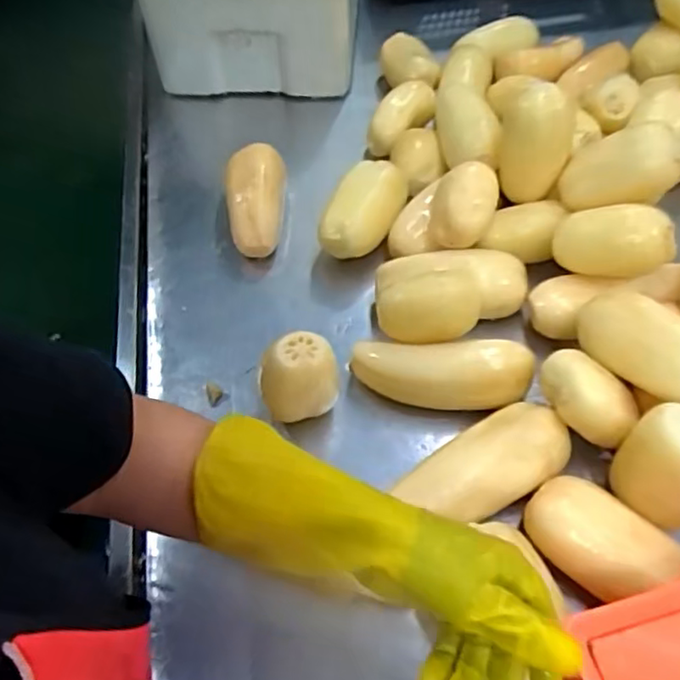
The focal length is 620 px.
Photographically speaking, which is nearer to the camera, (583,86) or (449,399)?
(449,399)

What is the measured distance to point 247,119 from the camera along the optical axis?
3.088ft

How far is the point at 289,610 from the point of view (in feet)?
1.762

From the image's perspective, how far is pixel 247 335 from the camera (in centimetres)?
69.9

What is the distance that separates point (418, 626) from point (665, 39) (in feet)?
2.699

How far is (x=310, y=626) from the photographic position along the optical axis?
20.85 inches

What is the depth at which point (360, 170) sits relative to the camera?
2.446 feet

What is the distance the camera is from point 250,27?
828mm

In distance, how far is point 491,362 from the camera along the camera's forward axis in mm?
596

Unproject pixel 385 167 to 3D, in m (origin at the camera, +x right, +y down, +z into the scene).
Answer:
(0.055, -0.208, 0.745)

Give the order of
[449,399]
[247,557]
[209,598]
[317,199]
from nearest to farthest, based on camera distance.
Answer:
[247,557] < [209,598] < [449,399] < [317,199]

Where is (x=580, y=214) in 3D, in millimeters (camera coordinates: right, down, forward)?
(254, -133, 655)

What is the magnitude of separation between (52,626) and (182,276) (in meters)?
0.540

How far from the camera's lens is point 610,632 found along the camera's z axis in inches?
16.16

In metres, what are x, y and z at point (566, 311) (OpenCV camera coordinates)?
(0.232, -0.030, 0.637)

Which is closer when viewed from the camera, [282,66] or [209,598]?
[209,598]

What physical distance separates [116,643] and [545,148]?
611 mm

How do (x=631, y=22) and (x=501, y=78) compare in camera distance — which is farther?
(x=631, y=22)

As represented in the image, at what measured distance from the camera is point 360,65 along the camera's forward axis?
94.8 centimetres

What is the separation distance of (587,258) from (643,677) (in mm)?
390

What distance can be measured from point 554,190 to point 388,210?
18.8cm

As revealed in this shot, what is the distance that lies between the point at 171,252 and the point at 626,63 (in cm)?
68.1

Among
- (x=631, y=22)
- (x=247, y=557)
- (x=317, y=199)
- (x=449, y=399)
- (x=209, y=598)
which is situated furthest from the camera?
(x=631, y=22)
